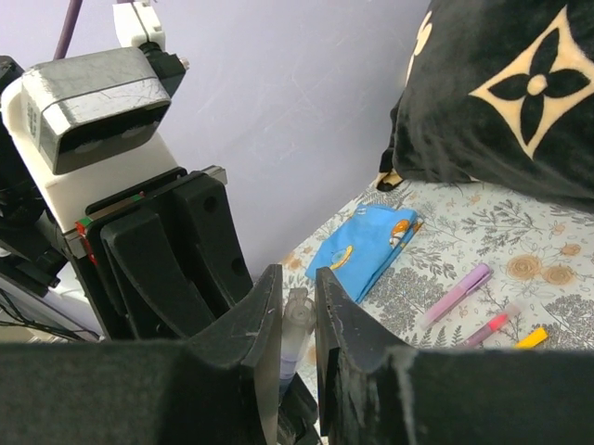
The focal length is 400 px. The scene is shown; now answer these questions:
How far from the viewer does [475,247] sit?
0.563 metres

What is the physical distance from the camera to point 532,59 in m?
0.442

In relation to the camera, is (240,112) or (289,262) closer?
(240,112)

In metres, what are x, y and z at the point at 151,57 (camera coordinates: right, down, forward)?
(-0.058, -0.066, 0.160)

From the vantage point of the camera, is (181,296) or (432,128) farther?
(432,128)

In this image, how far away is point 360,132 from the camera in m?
0.832

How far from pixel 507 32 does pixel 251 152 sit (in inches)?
17.92

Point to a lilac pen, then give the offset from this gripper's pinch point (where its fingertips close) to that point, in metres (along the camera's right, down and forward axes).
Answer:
[457,293], offset (0.204, 0.071, 0.360)

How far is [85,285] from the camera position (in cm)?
17.5

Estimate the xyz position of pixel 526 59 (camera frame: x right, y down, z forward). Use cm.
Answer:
(25.9, -18.4, 44.7)

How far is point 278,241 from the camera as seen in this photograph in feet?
2.825

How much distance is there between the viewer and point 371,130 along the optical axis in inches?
33.07

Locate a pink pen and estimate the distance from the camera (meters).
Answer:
(488, 326), 0.463 meters

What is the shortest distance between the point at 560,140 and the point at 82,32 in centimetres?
66.3

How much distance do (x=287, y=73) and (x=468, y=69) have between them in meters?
0.334

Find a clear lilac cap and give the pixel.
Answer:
[296,324]

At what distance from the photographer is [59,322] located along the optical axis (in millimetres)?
732

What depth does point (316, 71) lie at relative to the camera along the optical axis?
753 millimetres

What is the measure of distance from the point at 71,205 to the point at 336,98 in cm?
68.8

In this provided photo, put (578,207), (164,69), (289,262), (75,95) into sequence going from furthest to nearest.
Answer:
(289,262) > (578,207) > (164,69) > (75,95)
